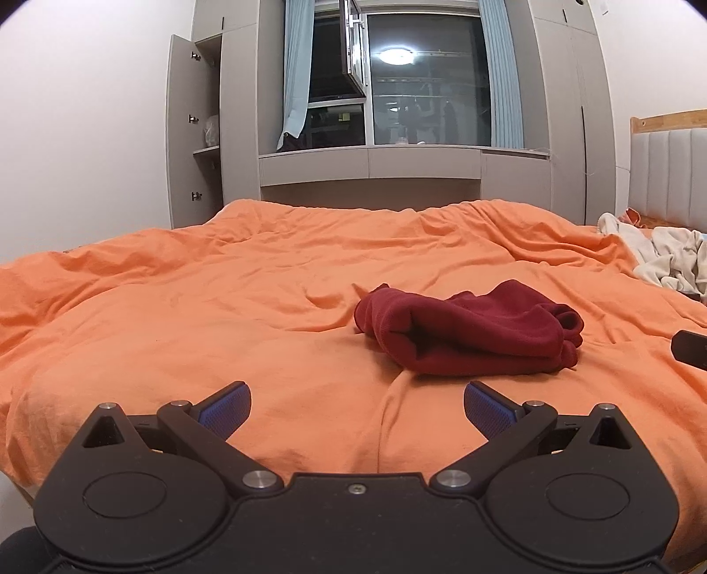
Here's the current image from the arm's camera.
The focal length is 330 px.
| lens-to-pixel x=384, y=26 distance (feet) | 6.8 |
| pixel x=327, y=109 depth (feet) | 7.8 |
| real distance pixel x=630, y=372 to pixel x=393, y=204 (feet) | 6.3 |
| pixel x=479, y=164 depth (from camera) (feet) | 5.7 |
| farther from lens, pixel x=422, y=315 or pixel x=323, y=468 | pixel x=422, y=315 |
